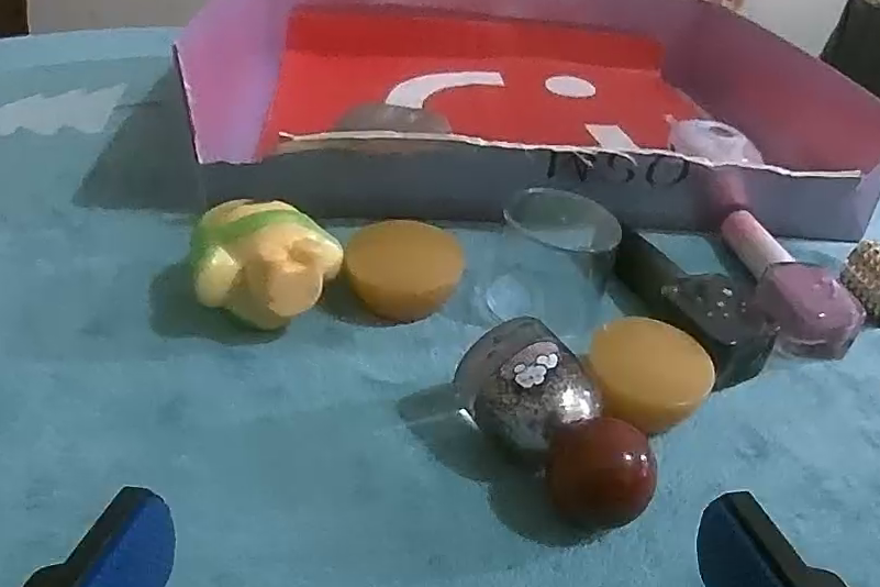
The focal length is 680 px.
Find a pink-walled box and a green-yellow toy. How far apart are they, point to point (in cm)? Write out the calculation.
Pink-walled box: at (824, 140), depth: about 31.8 cm
Green-yellow toy: at (263, 264), depth: about 18.2 cm
Difference in the image plane: about 27.2 cm
Depth difference = 31.8 - 18.2 = 13.6 cm
Distance = sqrt(difference in the image plane^2 + depth difference^2) = sqrt(27.2^2 + 13.6^2) = 30.4 cm
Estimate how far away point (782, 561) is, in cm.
8.4
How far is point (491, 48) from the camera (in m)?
0.420
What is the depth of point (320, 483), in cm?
16.0
